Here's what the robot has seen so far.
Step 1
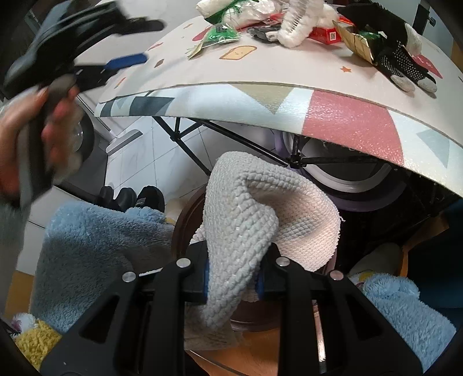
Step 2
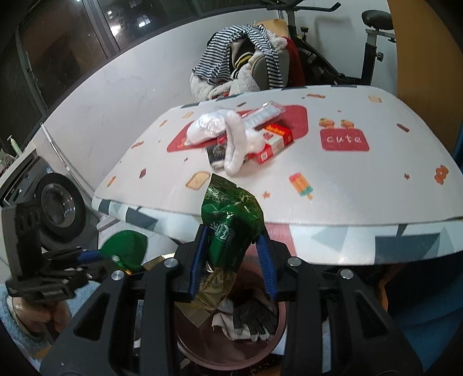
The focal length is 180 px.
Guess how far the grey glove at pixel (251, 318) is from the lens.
0.396 metres
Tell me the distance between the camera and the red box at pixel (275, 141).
0.298 metres
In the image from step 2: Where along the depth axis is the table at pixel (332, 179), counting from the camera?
0.232 metres
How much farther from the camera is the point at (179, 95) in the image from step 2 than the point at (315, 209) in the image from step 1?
1.027 metres
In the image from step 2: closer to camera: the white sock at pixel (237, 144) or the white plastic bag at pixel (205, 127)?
The white sock
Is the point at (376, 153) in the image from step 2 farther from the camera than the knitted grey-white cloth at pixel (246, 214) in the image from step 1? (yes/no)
Yes
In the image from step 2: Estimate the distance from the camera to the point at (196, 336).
0.331 metres
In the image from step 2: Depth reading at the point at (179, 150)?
0.448 metres
